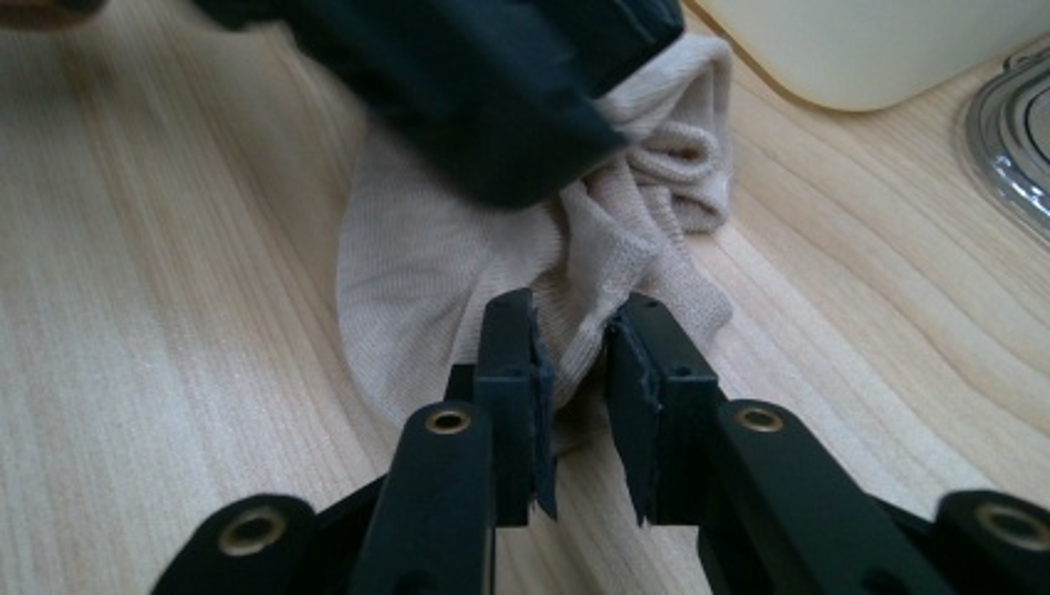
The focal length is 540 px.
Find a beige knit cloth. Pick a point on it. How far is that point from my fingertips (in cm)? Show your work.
Where the fingertips would meet: at (566, 328), depth ≈ 11.2 cm
Beige knit cloth: at (434, 254), depth ≈ 10.3 cm
Ahead = object depth - fingertip depth = 10.3 - 11.2 = -0.9 cm
Right of the fingertips ≈ -2.6 cm
Down from the fingertips ≈ -1.5 cm
Straight-line distance = √(ahead² + right² + down²) = √((-0.9)² + (-2.6)² + (-1.5)²) = 3.1 cm
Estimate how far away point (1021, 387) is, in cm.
11.8
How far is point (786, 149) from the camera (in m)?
0.146
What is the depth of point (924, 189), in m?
0.141
